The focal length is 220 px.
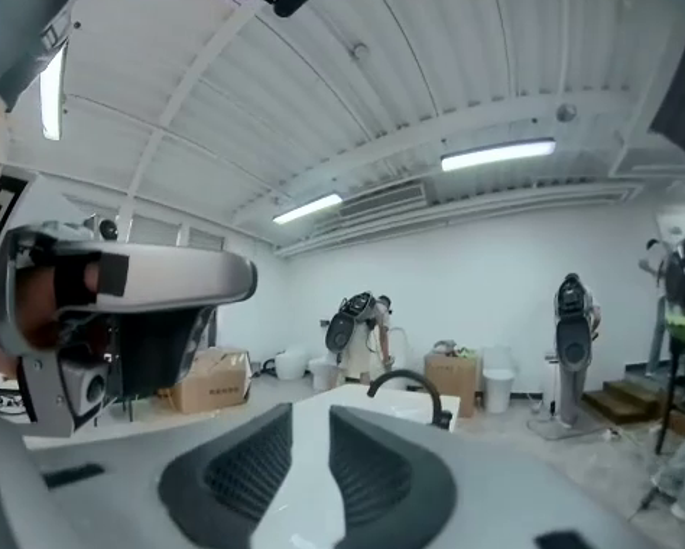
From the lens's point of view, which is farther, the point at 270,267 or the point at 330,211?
the point at 270,267

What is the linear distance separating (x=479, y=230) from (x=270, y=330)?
3899mm

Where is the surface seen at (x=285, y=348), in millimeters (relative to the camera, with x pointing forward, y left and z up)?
(4221, 1173, -1540)

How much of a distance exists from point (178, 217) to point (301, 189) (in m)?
2.04

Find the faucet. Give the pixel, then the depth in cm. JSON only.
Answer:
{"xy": [435, 398], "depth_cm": 45.8}

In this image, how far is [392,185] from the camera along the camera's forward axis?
106.90 inches

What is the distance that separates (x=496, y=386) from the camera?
1.88 meters

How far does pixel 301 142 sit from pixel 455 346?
297.0cm

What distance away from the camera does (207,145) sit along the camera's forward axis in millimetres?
1915

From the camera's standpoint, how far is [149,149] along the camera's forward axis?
156.6cm

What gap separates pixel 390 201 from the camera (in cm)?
281.6

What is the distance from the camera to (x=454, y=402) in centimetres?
97.3

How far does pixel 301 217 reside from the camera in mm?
3570

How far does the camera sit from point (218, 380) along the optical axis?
6.102 feet

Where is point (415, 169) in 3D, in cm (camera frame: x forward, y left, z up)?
(250.5, -88.3, 125.9)

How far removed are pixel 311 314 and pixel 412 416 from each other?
3.31 metres

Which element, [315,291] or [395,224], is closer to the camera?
[395,224]

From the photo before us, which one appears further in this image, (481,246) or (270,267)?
(270,267)
